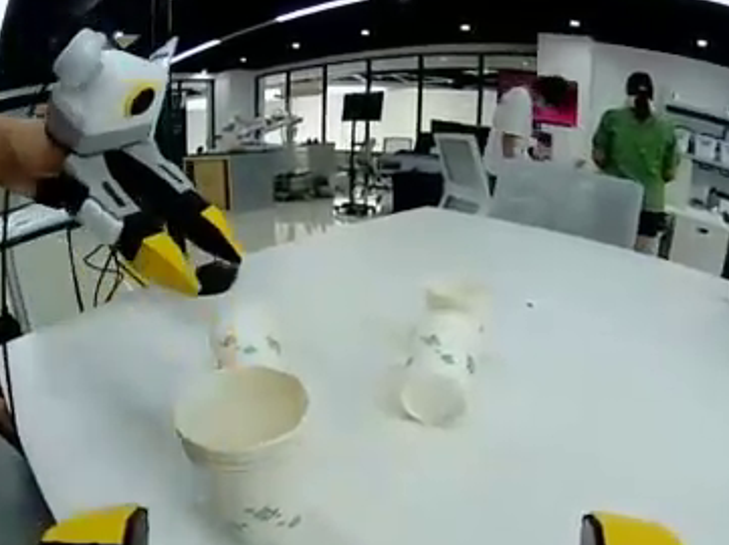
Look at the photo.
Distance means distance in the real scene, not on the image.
From point (707, 198) to point (616, 253) it is 4382mm.
The distance between the camera and point (360, 206) comes out to 5218mm.
The distance from the camera to point (709, 198) minus the distance to point (108, 410) comes out to 3360mm.
Comparing point (707, 198) with point (616, 253), the nearer to the camera is point (616, 253).
From the camera's viewpoint, the closer of point (546, 214) and point (507, 380) is point (507, 380).
The segment joining point (507, 380) and point (709, 198) has a length of 5161mm.
